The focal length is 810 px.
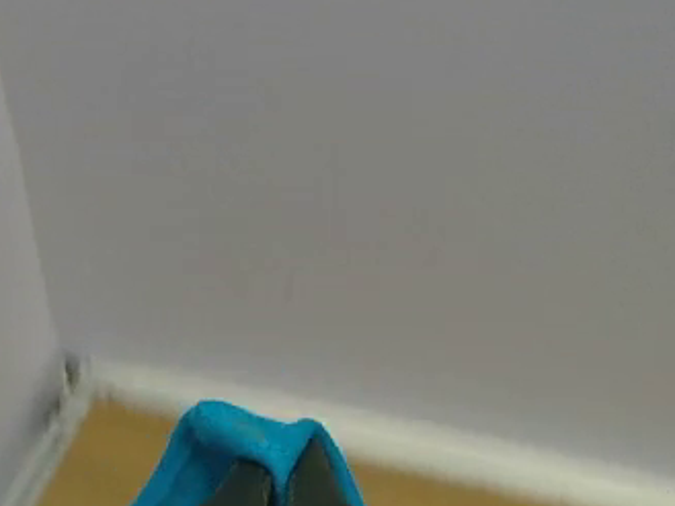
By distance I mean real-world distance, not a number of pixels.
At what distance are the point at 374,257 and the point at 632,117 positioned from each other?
0.640 ft

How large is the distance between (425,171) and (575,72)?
0.11 m

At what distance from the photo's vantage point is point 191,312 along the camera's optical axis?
25.72 inches

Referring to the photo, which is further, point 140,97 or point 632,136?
point 140,97

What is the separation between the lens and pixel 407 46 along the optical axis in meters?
0.49

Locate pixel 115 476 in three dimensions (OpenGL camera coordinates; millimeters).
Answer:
(-186, -187, -652)

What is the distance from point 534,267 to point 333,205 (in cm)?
14.6

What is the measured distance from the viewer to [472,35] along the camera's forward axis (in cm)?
47.8

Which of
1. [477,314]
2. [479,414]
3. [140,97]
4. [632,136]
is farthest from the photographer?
[479,414]

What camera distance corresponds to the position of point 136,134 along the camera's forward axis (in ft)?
1.84

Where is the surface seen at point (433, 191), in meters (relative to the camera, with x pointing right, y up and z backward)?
(0.064, 0.040, -0.543)

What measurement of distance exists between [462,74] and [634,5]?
0.10 metres

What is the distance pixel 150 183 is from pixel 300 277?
12.9cm

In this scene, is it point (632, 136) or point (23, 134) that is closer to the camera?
point (632, 136)

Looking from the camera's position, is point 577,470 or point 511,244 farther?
point 577,470

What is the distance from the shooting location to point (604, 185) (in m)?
0.52

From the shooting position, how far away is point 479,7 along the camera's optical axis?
467 mm

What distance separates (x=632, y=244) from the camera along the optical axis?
1.766ft

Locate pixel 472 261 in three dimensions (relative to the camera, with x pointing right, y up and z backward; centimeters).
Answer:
(9.5, -0.7, -57.1)

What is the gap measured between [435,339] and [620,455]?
19.4 cm

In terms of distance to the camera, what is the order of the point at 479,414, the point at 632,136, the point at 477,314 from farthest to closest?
the point at 479,414, the point at 477,314, the point at 632,136

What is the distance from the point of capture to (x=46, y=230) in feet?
2.07

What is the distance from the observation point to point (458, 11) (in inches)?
18.54
